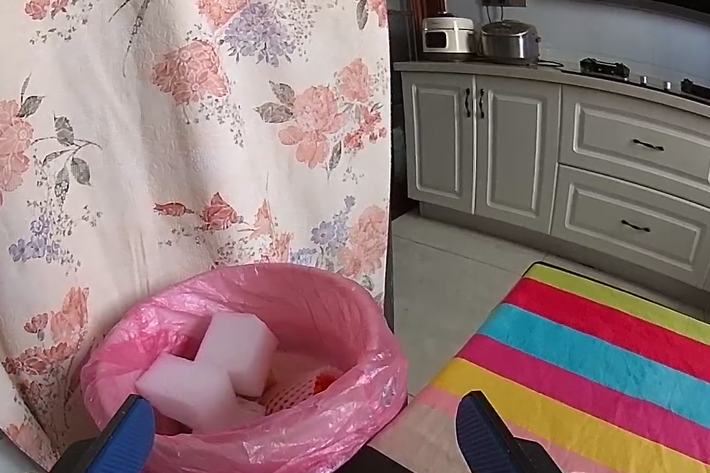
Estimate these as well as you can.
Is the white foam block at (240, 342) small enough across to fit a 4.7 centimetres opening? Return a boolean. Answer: False
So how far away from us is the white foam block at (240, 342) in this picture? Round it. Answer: 40 centimetres
